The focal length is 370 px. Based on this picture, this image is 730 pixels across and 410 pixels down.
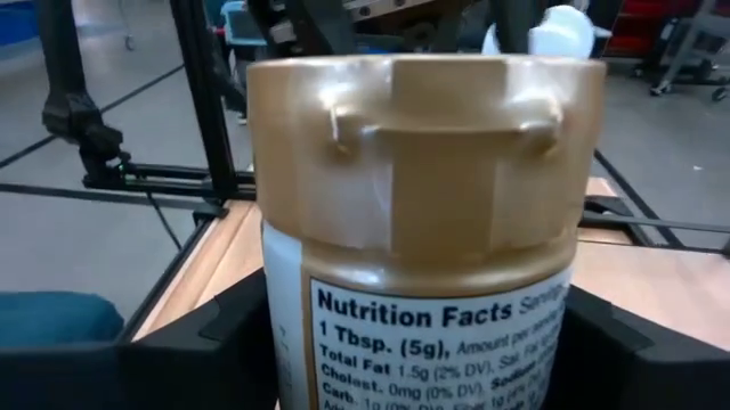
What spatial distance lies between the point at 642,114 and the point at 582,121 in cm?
391.4

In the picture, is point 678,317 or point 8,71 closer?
point 678,317

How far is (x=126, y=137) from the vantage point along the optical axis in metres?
2.437

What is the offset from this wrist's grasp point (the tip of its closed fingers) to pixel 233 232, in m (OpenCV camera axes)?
(-0.235, 0.025, 0.511)

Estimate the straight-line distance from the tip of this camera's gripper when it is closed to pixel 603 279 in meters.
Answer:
0.339

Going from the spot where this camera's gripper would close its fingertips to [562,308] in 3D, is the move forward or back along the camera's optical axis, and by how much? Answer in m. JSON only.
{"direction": "back", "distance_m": 0.041}

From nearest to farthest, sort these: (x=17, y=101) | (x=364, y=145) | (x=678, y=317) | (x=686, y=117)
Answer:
(x=364, y=145)
(x=678, y=317)
(x=17, y=101)
(x=686, y=117)

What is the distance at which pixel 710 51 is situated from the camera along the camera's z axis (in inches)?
131.80

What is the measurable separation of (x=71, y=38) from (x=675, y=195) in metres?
2.768

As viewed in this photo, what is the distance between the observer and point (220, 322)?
0.211ft

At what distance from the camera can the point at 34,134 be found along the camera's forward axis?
7.955 feet

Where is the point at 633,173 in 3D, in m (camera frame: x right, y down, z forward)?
(1.683, -0.212, 2.313)

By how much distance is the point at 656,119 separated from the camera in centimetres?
303.3

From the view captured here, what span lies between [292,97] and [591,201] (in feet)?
2.535

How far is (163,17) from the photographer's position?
14.609ft

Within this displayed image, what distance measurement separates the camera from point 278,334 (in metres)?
0.071

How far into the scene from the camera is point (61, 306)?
1.835ft

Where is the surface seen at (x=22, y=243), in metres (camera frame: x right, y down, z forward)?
(-1.511, 0.158, 1.603)

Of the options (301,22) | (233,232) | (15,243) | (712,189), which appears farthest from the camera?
(712,189)

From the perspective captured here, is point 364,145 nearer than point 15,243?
Yes

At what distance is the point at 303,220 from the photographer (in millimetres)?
59

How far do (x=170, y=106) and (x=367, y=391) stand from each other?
3319 mm

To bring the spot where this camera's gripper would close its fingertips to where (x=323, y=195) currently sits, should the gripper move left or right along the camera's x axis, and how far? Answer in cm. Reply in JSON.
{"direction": "left", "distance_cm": 1.7}

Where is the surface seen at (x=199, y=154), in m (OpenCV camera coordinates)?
(-1.042, -0.328, 2.283)

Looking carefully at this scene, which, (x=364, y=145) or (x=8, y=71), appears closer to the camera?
(x=364, y=145)

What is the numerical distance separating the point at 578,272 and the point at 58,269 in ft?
6.081

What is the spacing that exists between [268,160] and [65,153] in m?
2.876
